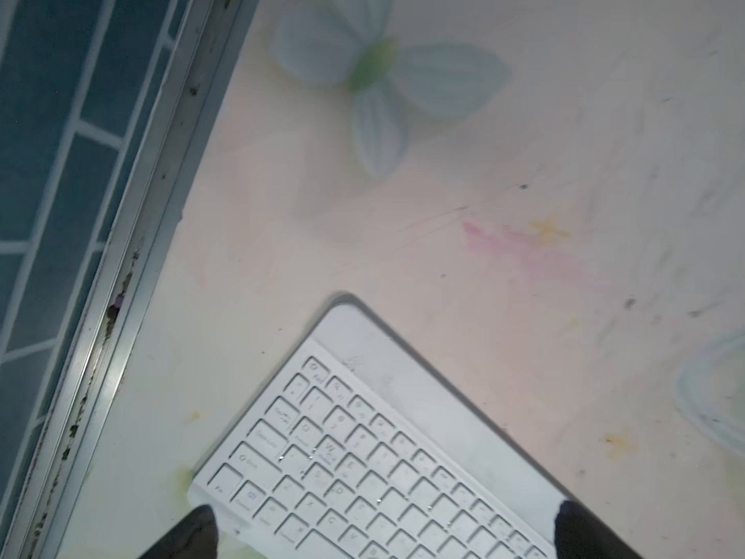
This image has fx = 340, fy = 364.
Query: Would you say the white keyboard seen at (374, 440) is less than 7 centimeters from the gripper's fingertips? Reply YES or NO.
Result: NO
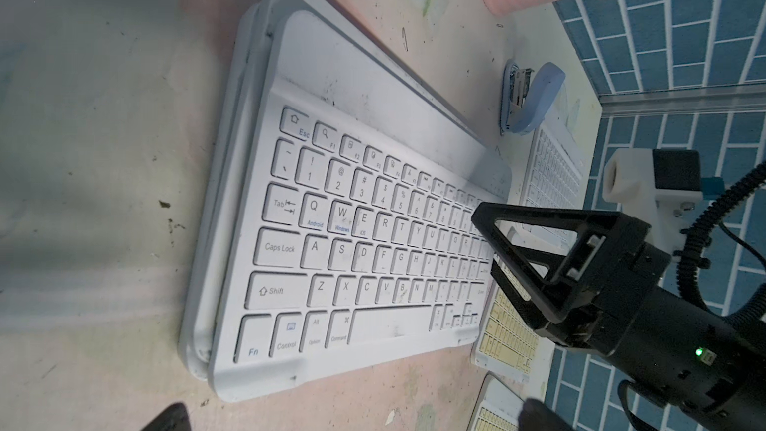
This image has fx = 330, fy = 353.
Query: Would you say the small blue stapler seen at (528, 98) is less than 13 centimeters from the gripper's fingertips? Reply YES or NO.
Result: NO
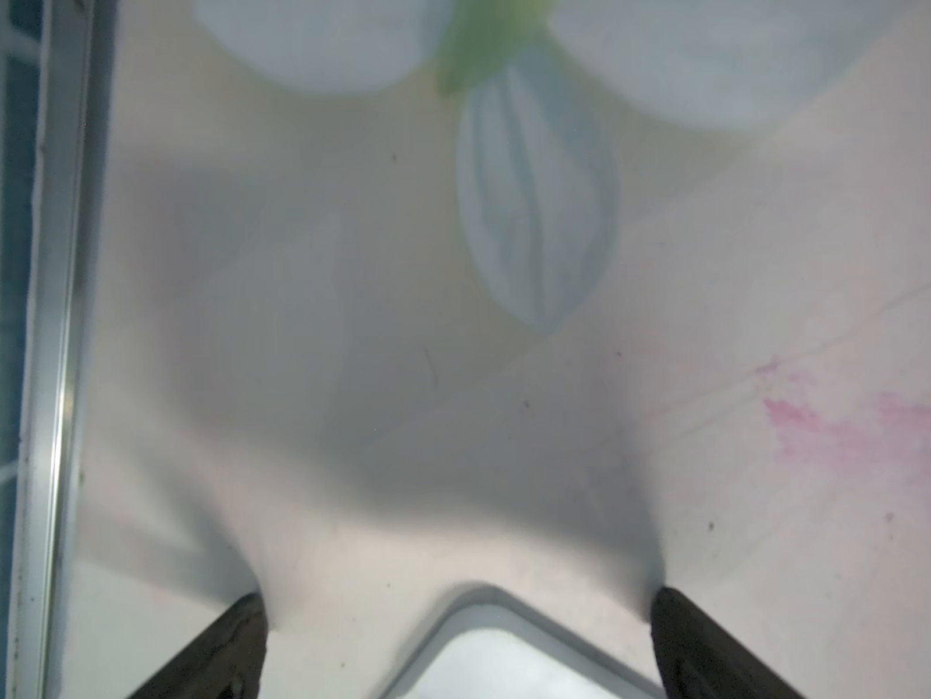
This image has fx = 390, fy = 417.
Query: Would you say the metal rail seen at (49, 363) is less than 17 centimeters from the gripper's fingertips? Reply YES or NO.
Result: YES
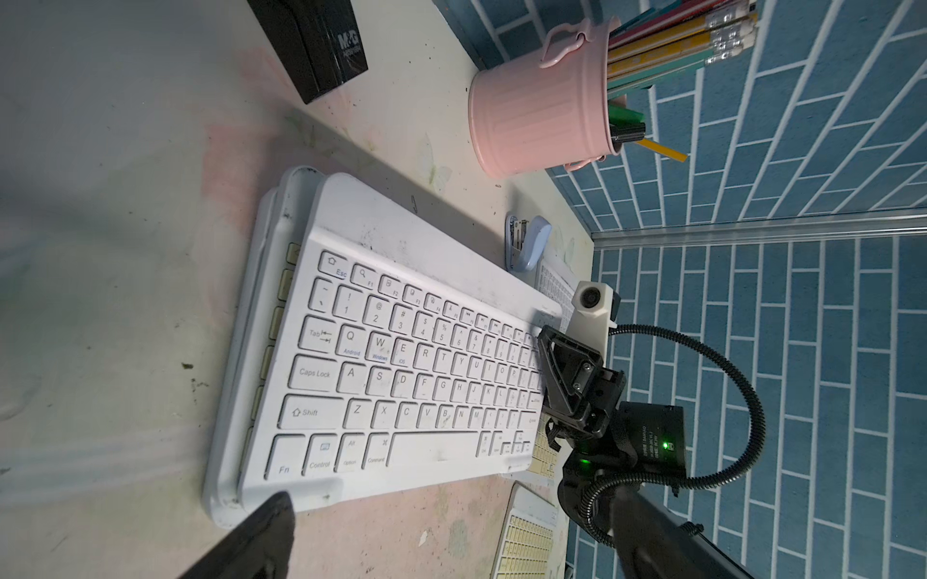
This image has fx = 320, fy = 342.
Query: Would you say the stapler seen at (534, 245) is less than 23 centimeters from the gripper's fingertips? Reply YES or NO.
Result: NO
